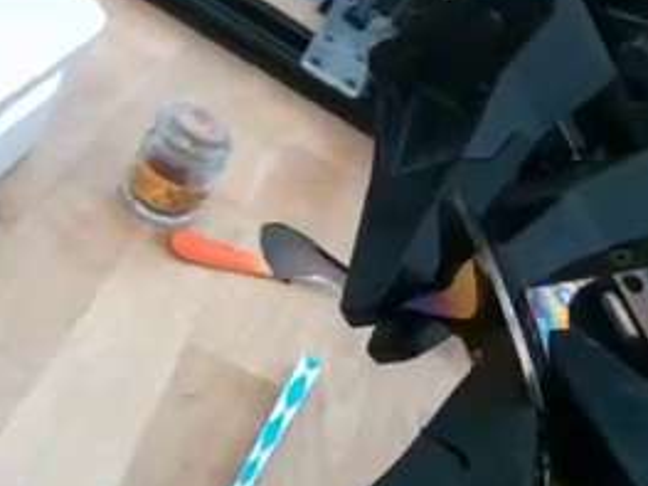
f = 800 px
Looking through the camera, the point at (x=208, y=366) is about 15.1 inches away.
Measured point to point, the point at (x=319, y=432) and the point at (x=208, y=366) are 2.4 inches apart.
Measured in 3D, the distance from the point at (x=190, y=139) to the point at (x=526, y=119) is 10.7 inches.
